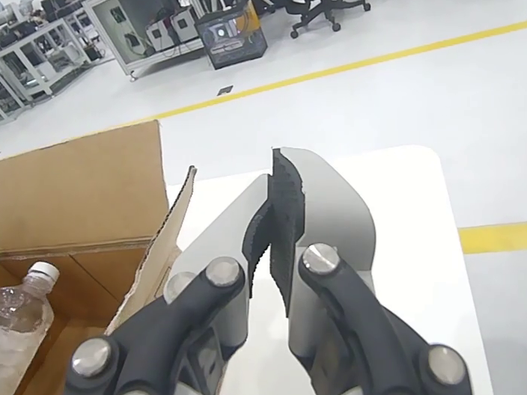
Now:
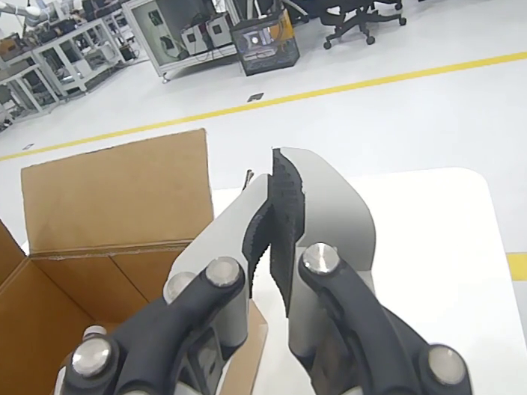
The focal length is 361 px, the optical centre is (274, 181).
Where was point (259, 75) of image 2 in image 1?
[228, 67]
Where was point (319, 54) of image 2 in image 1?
[286, 44]
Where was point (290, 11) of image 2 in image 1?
[255, 2]
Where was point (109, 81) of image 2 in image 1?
[75, 82]
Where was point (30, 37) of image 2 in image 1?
out of view
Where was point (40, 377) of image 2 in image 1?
hidden
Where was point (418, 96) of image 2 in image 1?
[386, 80]
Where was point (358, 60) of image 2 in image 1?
[325, 47]
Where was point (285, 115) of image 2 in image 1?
[256, 107]
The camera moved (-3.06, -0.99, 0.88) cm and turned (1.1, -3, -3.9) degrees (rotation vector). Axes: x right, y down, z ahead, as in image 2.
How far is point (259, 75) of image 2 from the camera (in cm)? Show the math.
Match in image 1: (228, 67)
Lens distortion: small
With the camera's turn undone = (228, 67) rotated by (-1.1, 3, 3.9) degrees = (255, 73)
Disparity in x = 255 - 259 = -4 px, too small to triangulate
Depth by eye ≈ 310.3 cm
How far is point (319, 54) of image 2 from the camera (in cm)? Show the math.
Match in image 1: (286, 44)
Lens distortion: small
With the camera's turn undone = (286, 44) rotated by (-1.1, 3, 3.9) degrees = (314, 53)
Disparity in x = 314 - 319 = -5 px, too small to triangulate
Depth by eye ≈ 302.0 cm
